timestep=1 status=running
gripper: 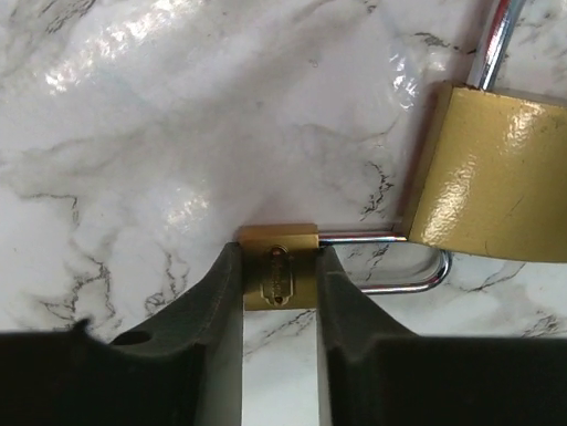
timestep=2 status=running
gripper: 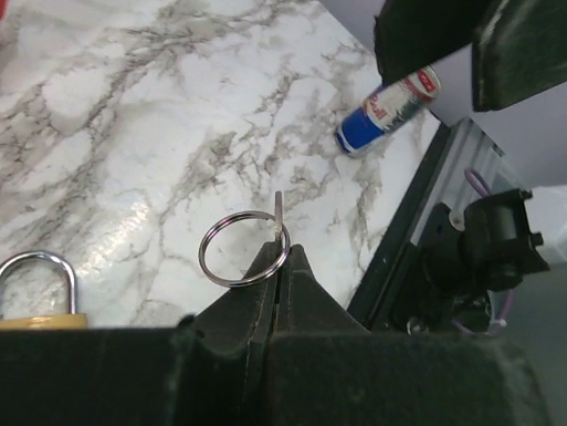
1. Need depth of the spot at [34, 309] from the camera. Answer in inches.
12.6in
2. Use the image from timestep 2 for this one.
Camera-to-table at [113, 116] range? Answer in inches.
15.9in
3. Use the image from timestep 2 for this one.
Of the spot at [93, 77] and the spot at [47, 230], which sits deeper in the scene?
the spot at [93, 77]
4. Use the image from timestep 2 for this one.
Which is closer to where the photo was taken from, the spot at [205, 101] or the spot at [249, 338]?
the spot at [249, 338]
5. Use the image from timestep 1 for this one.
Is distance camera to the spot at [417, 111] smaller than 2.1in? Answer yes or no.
no
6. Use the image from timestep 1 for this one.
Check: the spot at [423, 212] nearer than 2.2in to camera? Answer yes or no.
no
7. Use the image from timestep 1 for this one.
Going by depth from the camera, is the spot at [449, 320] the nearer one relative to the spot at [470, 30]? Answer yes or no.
no
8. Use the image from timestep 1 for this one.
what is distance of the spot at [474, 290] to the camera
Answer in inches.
6.5in
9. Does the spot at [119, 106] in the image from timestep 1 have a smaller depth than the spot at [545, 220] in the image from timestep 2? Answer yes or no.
yes
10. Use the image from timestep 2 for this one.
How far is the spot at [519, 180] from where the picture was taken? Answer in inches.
27.8in
